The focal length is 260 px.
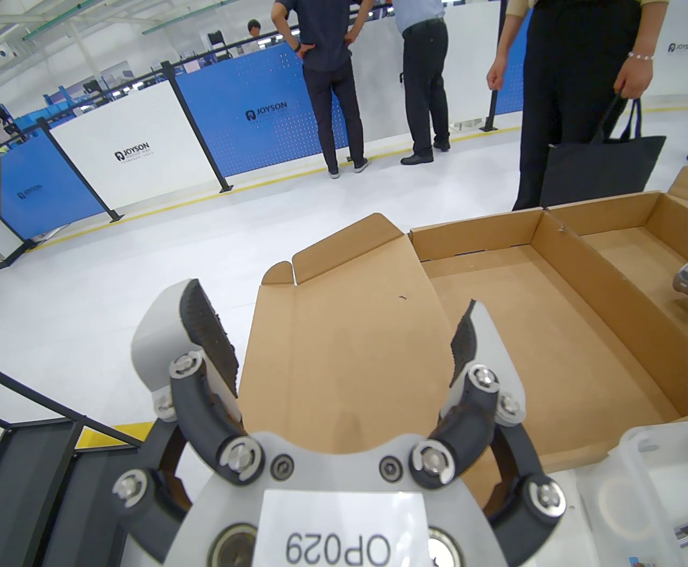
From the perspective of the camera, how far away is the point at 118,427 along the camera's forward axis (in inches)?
43.99

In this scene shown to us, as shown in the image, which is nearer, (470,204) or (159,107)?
(470,204)

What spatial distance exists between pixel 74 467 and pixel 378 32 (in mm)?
3203

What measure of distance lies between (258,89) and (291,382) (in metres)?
2.865

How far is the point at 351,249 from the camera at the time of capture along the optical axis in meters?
0.413

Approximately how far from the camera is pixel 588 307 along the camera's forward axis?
0.321 meters

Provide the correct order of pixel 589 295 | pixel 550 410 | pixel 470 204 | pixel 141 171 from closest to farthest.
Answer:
pixel 550 410, pixel 589 295, pixel 470 204, pixel 141 171

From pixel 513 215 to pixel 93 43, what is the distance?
543.3 centimetres

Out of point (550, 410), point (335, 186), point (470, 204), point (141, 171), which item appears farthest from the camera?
point (141, 171)

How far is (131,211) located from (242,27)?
8.657 ft

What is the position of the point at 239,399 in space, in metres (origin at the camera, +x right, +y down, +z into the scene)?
(-0.118, 0.135, 0.314)

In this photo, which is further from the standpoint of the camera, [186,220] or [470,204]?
[186,220]

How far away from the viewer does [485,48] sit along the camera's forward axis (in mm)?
2008

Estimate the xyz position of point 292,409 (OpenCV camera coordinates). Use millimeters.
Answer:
(-48, 136, 291)

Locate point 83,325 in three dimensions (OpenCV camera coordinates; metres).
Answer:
(-1.755, 0.246, 1.696)

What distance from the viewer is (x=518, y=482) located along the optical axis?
2.60 inches

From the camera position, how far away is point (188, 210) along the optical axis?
2.689 meters

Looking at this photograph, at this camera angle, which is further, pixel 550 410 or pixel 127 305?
pixel 127 305

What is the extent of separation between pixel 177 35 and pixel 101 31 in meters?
1.078

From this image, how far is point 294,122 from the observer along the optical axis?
8.200 feet

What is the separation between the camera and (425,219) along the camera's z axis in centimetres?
170.0

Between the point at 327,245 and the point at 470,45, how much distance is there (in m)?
2.777

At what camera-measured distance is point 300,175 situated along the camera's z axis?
106.70 inches
